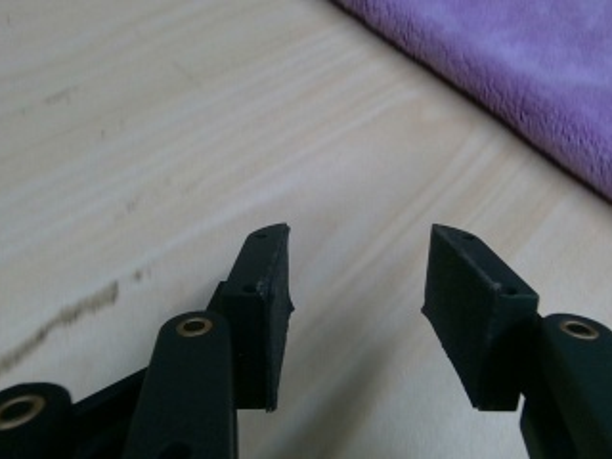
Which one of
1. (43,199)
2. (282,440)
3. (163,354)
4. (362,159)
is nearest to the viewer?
(163,354)

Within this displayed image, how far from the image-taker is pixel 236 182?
0.145 m

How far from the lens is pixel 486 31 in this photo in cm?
18.6

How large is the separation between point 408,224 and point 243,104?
0.080 metres

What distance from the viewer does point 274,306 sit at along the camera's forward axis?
77mm

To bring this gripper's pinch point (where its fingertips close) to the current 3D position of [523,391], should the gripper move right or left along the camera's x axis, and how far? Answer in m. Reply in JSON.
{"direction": "right", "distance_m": 0.023}

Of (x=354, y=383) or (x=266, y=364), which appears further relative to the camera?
(x=354, y=383)

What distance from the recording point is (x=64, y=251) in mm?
127

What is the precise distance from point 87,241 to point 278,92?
0.091 m

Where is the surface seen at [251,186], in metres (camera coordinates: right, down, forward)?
(-0.019, -0.015, 0.145)

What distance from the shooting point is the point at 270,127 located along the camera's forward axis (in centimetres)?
16.0

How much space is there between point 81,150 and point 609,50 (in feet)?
0.767

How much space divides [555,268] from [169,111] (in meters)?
0.152

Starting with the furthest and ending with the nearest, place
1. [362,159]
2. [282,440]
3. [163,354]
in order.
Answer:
1. [362,159]
2. [282,440]
3. [163,354]

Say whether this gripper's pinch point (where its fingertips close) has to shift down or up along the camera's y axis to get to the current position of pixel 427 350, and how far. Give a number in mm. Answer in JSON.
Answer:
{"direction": "down", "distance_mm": 30}

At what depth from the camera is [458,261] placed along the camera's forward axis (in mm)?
82

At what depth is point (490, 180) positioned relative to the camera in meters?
0.157

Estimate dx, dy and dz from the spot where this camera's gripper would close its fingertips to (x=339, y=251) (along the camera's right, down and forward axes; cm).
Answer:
(-0.4, 0.1, 2.4)

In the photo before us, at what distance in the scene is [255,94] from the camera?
168mm

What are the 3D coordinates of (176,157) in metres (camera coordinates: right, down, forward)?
(-0.045, -0.025, 0.148)

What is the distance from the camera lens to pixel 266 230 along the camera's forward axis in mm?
94

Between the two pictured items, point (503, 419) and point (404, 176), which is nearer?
point (503, 419)

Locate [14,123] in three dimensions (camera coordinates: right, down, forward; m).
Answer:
(-0.103, -0.037, 0.149)

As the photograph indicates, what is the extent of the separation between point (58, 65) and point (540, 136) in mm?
194

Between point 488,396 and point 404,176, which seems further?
point 404,176

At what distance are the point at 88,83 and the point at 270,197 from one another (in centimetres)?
8.7

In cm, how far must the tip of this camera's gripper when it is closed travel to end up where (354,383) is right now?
3.7
